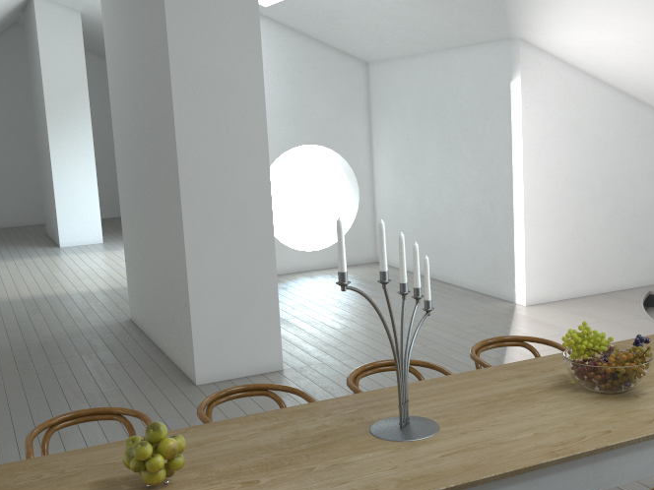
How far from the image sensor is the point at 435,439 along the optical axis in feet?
10.4

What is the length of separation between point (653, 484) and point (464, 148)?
17.7 ft

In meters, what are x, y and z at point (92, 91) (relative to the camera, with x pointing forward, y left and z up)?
(18.71, 4.96, 3.24)

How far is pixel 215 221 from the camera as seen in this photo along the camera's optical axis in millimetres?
6597

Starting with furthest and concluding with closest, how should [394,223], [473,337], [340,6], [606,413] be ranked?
[394,223], [340,6], [473,337], [606,413]

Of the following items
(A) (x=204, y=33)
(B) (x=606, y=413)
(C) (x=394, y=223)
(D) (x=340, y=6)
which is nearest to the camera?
(B) (x=606, y=413)

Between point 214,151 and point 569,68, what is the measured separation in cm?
391

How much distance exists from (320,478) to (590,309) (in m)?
6.00

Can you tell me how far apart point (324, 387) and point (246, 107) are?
2.17m

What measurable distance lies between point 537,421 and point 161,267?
4707 millimetres

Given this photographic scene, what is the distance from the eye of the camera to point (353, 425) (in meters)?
3.36

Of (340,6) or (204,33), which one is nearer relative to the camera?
(204,33)

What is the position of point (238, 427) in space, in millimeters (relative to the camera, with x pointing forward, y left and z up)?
(3422, 343, -713)

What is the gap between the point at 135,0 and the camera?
282 inches

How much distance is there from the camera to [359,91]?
11289mm

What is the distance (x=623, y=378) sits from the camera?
3.38 m

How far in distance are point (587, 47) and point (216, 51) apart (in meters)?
3.50

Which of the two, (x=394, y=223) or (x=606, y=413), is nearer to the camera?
(x=606, y=413)

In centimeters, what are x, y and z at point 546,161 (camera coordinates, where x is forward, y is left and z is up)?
(851, -216, 82)

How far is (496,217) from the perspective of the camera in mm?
8920

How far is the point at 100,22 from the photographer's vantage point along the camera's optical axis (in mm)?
14782

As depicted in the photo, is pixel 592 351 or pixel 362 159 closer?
pixel 592 351

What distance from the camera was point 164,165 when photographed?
684cm
